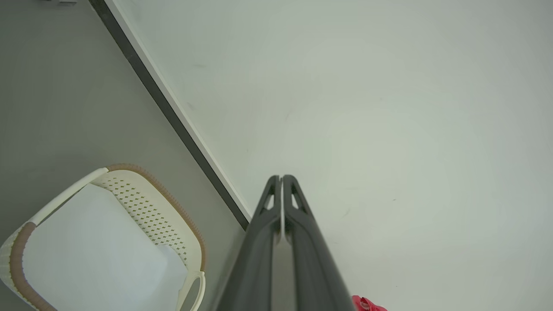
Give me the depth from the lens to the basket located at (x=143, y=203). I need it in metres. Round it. 0.43 metres
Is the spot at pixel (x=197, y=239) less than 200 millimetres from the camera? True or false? False
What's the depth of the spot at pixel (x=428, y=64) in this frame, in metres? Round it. 0.49 metres
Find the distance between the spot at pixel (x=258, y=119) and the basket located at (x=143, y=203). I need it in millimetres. 368 millimetres
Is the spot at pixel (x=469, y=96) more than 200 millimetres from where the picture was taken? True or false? True
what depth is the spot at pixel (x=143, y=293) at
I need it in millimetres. 407 millimetres
